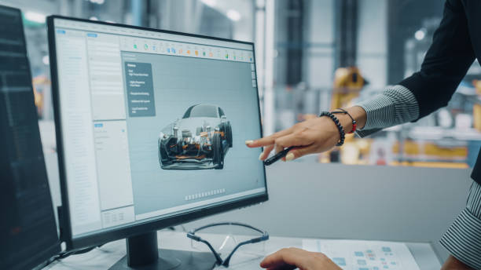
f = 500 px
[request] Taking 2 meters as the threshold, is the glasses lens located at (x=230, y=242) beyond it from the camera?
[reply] no
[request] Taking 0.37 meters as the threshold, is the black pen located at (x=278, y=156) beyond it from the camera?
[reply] yes
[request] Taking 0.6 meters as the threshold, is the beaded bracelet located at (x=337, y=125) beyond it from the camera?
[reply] yes
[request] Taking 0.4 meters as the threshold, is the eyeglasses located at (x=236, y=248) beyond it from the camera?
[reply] yes
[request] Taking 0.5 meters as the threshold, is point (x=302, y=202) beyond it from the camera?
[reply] yes
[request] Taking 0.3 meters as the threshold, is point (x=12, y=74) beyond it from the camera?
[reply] yes
